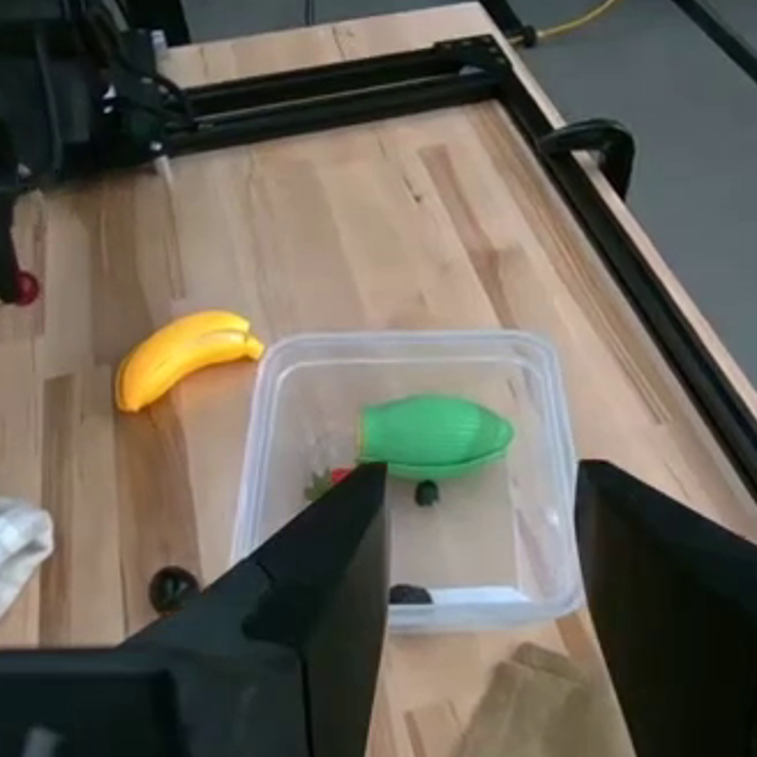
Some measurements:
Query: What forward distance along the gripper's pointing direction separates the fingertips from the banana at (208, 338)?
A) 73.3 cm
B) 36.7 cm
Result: B
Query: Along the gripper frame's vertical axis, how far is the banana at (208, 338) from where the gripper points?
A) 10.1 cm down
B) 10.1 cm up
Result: A
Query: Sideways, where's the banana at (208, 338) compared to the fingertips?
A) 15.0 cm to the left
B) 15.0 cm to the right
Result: A
